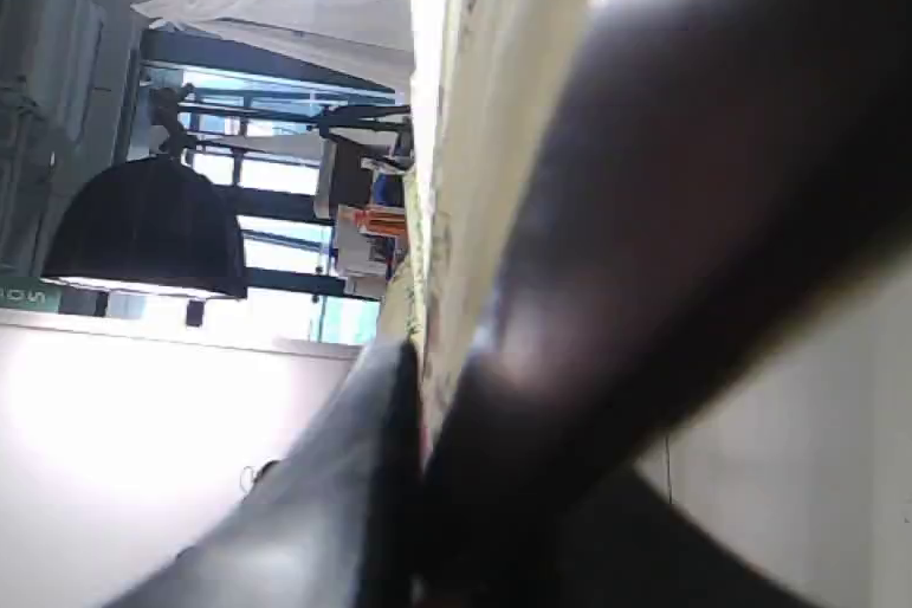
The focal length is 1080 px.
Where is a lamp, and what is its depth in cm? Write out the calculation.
Pixel: (150, 233)
Opposite edges: (63, 215), (241, 230)
Size in the image = sqrt((241 - 63)**2 + (230 - 215)**2) = 179 px
Actual size ~ 56.9 cm
Distance from the camera = focal length * actual size / size in the image = 1080 * 56.9 / 179 = 343.3 cm
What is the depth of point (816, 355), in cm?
65.5
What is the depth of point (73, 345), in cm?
369.0
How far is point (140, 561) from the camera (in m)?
3.431
